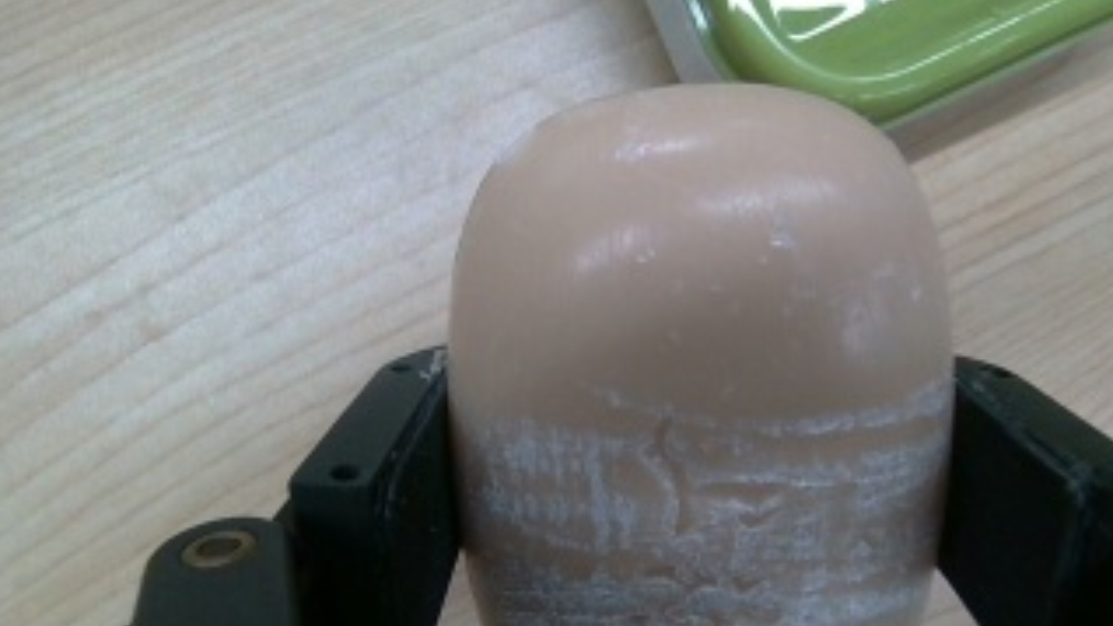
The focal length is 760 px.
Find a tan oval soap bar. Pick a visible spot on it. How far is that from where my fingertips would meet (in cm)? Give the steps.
Where the fingertips would meet: pixel (680, 405), depth ≈ 11.2 cm
Tan oval soap bar: pixel (701, 354), depth ≈ 6.7 cm
Ahead = object depth − fingertip depth = 6.7 − 11.2 = -4.5 cm
Right of the fingertips ≈ -0.2 cm
Down from the fingertips ≈ -0.5 cm
Total distance = √(ahead² + right² + down²) = √((-4.5)² + (-0.2)² + (-0.5)²) = 4.5 cm
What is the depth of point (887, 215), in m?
0.070
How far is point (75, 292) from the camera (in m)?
0.133
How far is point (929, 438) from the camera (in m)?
0.075
